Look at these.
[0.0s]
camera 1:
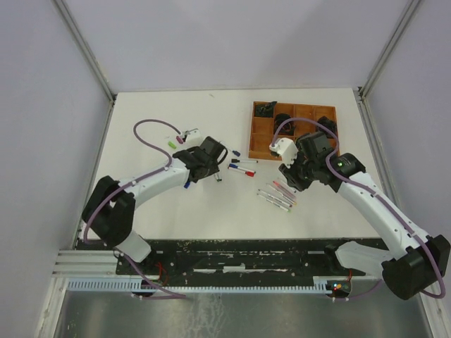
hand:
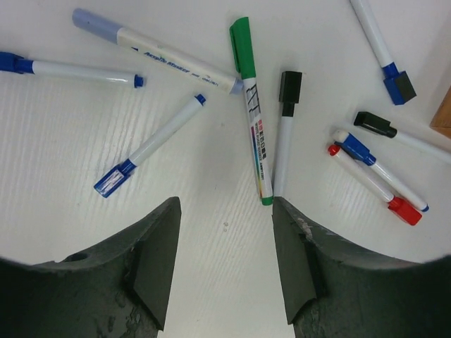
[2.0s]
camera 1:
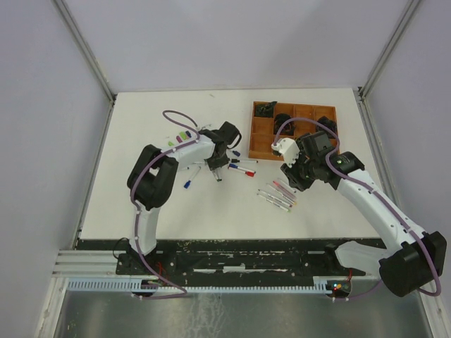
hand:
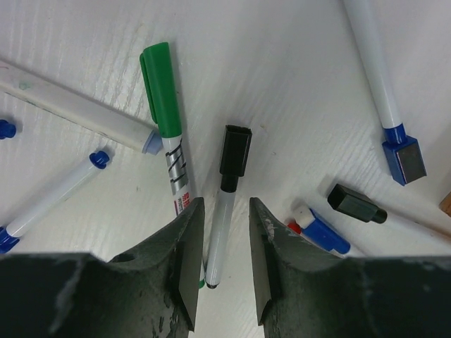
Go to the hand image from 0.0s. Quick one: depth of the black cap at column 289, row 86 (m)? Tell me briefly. It's roughly 0.202 m from the lens.
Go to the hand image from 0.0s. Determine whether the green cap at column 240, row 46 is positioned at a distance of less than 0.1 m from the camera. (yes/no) no
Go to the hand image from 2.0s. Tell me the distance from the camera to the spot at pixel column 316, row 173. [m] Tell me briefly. That's 0.152 m.
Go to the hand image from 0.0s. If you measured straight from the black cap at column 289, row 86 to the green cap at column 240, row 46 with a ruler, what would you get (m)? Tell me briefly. 0.046 m or so.
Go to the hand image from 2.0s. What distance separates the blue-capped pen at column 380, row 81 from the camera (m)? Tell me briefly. About 0.128 m.
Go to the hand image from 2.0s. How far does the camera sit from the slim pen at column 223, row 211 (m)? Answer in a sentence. The slim pen at column 223, row 211 sits about 0.151 m away.
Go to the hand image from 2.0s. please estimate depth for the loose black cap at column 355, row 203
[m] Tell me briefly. Estimated at 0.147 m.
